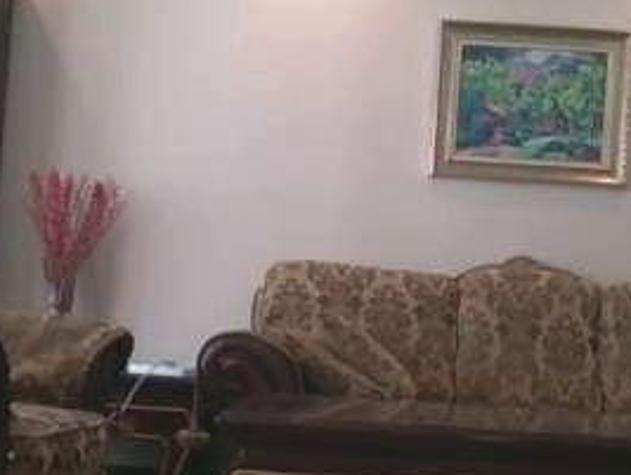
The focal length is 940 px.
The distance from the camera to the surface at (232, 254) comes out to 3.8 m.
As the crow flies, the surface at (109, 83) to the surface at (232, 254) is 0.9 m.
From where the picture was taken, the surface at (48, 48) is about 3.9 m away.
